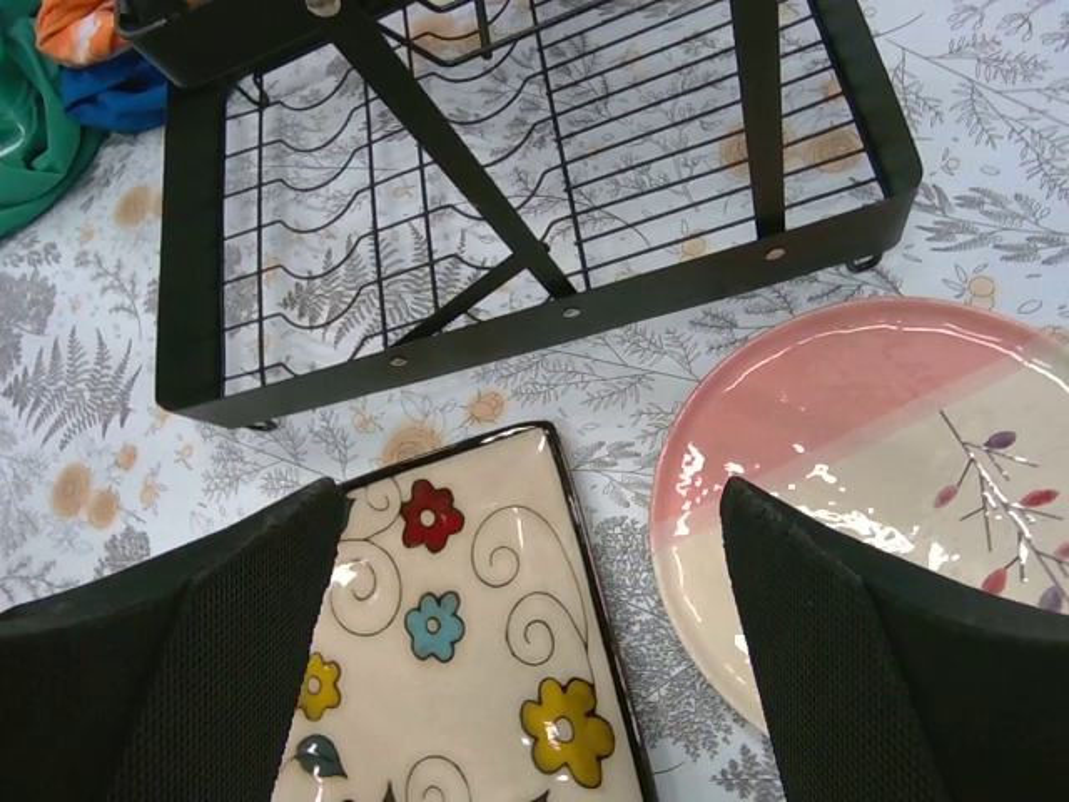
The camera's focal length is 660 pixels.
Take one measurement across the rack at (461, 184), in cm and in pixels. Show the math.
Real size ~ 41.7 cm
Opposite edges: (163, 248), (877, 60)
Size in the image = sqrt((877 - 163)**2 + (248 - 60)**2) = 738 px
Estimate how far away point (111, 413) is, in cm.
48.9
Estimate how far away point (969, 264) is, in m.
0.309
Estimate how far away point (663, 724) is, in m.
0.304
